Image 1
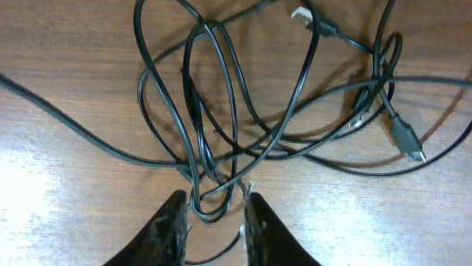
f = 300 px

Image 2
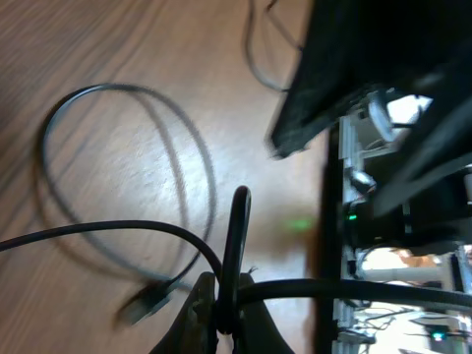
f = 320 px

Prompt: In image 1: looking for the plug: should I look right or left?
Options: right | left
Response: right

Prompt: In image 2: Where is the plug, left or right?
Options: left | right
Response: left

